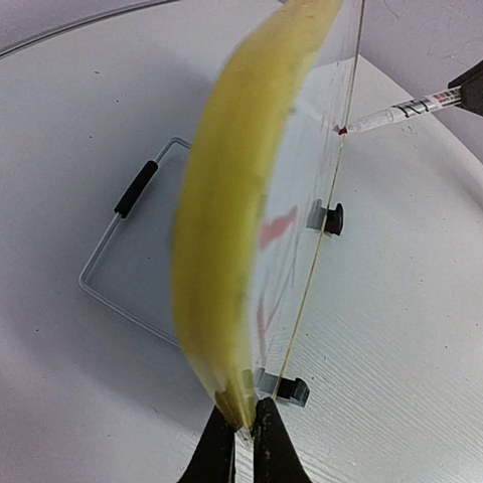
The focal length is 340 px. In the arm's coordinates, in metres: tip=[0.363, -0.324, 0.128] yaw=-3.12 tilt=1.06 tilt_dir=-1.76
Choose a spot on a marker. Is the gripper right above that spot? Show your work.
Marker: at (414, 108)
Spot straight below the gripper: (181, 420)
Error right in the image ≈ 0.091 m
Error up in the image ≈ 0.150 m
Image right, in the arm's axes = (cos(yaw), sin(yaw)) = (cos(-3.12), sin(-3.12)) = (-1.000, -0.022)
Image up, in the arm's axes = (-sin(yaw), cos(yaw)) = (0.022, -1.000)
Move = error right * image right + error up * image up = 0.091 * (-1.000, -0.022) + 0.150 * (0.022, -1.000) = (-0.088, -0.152) m
New position = tip + move = (0.363, -0.324) + (-0.088, -0.152) = (0.275, -0.476) m
Length of the move = sqrt((-0.088)^2 + (-0.152)^2) = 0.176 m
Lined up (within 0.02 m)? 0.176 >= 0.02, so no
